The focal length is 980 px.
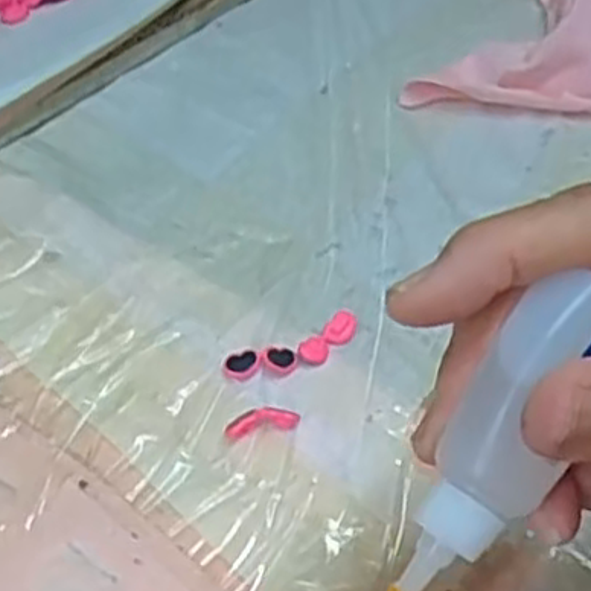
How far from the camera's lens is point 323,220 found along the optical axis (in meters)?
0.374

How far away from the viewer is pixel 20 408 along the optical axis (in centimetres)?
31.7

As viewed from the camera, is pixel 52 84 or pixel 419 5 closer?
pixel 52 84

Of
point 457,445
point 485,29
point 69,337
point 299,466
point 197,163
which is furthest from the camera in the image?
point 485,29

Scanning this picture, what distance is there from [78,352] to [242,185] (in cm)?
10.0

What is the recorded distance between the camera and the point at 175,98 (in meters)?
0.416

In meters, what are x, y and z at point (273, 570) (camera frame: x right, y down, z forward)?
(-0.006, 0.080, 0.283)

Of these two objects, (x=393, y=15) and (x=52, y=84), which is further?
(x=393, y=15)

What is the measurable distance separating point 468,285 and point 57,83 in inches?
10.38

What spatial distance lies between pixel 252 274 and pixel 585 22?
0.592 ft

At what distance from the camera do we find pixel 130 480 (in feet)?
0.988

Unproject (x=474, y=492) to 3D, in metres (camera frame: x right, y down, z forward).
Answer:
(0.036, 0.040, 0.197)

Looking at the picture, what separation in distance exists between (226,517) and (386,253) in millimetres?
121

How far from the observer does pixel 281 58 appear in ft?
1.417

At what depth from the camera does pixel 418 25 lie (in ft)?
1.496

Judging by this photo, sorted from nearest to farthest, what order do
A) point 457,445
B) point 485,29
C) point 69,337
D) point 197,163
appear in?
point 457,445
point 69,337
point 197,163
point 485,29

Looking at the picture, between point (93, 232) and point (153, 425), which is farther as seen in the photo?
point (93, 232)

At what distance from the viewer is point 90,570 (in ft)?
0.928

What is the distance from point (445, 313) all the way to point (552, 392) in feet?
0.085

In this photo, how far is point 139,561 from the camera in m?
0.285

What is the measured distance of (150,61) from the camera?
0.431 m

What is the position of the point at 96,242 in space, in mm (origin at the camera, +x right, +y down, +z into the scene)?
(-73, -19, 362)

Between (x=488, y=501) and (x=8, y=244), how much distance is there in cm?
22.3
